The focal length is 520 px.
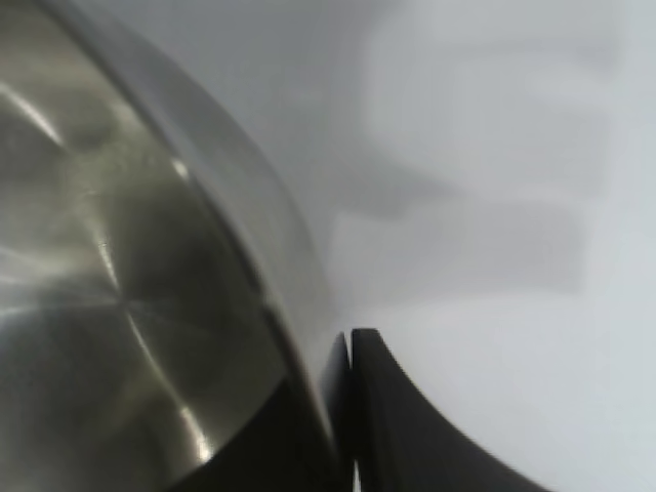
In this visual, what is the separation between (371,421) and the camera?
0.082m

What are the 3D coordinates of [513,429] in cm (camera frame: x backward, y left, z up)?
(-19.2, -6.6, -7.1)

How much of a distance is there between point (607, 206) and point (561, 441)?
0.084 metres

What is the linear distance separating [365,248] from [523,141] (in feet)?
0.223

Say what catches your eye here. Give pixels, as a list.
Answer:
- rice container [124,257]

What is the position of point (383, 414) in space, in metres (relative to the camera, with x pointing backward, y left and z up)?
(-0.083, -0.008, -0.028)

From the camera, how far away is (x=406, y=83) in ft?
0.636

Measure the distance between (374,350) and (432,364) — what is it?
10.1cm

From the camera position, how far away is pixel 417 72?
0.631ft

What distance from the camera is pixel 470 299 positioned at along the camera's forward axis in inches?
7.60

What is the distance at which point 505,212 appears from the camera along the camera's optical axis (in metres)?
0.187

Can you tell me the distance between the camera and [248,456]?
71mm

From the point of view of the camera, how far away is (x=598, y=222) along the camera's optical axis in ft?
0.584

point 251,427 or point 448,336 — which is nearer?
point 251,427

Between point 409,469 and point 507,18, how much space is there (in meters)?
0.163

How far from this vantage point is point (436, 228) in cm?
19.5

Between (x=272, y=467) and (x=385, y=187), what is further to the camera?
(x=385, y=187)
